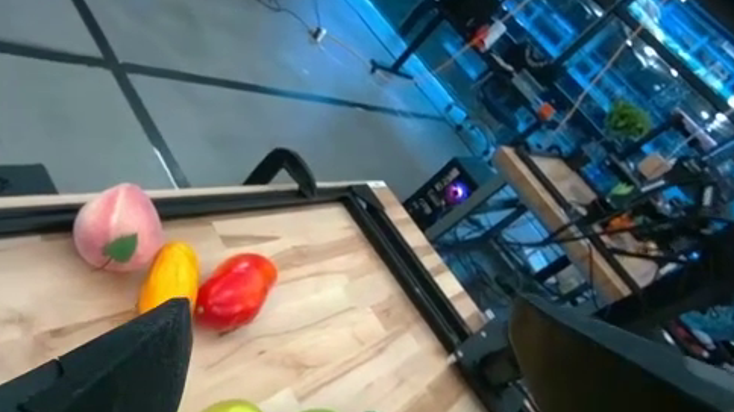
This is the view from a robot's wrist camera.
If the photo were rotated 360 degrees, which side would the pale pink peach end up on, right or left?
A) left
B) right
-> A)
On a centred gripper, which side is a bumper pad against the pale pink peach least needed, left or right?
A) left
B) right
-> B)
